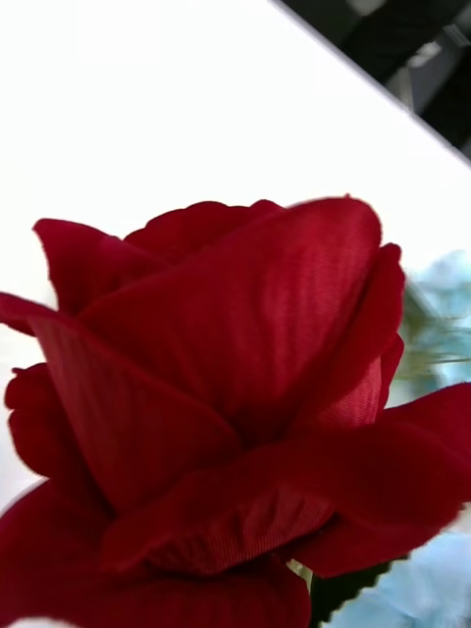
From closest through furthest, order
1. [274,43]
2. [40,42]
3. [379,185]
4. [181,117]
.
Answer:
[40,42] < [181,117] < [274,43] < [379,185]

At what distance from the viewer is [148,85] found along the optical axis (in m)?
0.229

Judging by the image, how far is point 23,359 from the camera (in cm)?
18.6

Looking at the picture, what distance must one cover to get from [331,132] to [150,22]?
14.8 centimetres

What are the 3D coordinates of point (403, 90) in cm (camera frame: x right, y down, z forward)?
(59.7, -78.6, 133.6)

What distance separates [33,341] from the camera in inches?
7.42

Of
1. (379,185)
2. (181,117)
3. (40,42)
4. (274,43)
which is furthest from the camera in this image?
(379,185)

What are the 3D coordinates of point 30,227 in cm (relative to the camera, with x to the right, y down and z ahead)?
(-10.2, -4.4, 19.2)

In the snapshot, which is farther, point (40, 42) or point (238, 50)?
point (238, 50)

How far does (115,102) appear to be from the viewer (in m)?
0.218

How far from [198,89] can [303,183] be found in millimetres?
95

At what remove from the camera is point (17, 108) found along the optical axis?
19.3cm

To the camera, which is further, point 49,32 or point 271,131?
point 271,131

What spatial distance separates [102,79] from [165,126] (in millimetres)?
41

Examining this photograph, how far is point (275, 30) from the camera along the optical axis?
0.920 ft

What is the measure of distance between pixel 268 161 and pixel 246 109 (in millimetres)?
38

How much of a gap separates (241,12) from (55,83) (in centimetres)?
14.9

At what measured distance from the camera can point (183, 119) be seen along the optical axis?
0.781 feet

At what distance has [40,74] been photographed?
0.656ft

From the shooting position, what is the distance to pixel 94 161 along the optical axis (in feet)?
0.689

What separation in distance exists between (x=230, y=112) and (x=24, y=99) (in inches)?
4.87

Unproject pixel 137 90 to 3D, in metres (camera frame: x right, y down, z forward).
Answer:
(-0.056, -0.132, 0.225)

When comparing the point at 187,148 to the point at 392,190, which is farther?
the point at 392,190
